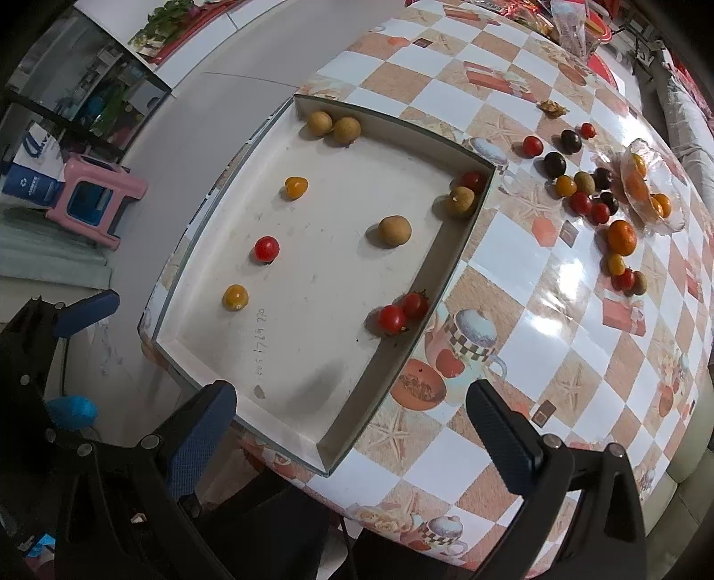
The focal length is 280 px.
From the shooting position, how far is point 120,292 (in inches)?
38.18

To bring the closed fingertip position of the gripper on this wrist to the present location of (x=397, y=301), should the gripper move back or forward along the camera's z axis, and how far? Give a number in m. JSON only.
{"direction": "forward", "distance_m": 0.093}

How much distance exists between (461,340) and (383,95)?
270 millimetres

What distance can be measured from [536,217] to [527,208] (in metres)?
0.013

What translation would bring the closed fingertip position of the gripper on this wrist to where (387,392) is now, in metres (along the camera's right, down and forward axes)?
(0.025, 0.026, 0.058)

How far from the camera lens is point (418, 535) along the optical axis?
0.658 ft

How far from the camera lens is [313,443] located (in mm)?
224

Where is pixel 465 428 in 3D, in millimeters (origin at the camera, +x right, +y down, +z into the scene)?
(103, 111, 213)

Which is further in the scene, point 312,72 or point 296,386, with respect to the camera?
point 312,72

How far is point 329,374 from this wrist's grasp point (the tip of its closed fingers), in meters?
0.100

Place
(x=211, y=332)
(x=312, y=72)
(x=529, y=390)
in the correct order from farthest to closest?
(x=312, y=72) → (x=211, y=332) → (x=529, y=390)

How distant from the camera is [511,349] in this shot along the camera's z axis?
0.210 metres

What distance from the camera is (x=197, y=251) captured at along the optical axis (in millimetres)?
231

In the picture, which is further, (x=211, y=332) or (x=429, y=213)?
(x=211, y=332)

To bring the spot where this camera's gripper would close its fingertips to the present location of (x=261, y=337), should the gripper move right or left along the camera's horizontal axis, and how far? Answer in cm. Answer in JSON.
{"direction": "left", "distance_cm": 8.0}

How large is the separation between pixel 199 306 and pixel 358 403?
7.18 inches

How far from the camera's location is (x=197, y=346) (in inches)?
9.76

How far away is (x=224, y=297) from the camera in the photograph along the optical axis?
228 millimetres

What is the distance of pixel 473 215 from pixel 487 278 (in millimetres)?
56

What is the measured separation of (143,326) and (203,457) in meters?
0.274

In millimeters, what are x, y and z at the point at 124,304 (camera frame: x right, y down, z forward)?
(-1048, -1, 960)

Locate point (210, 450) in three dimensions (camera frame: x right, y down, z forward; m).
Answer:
(-0.052, 0.054, 0.082)

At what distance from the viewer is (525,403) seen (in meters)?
0.204

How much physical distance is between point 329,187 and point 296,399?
0.194 m

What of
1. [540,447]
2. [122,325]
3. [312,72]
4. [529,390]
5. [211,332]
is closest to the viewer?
[540,447]

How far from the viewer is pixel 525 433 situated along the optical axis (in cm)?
6.8
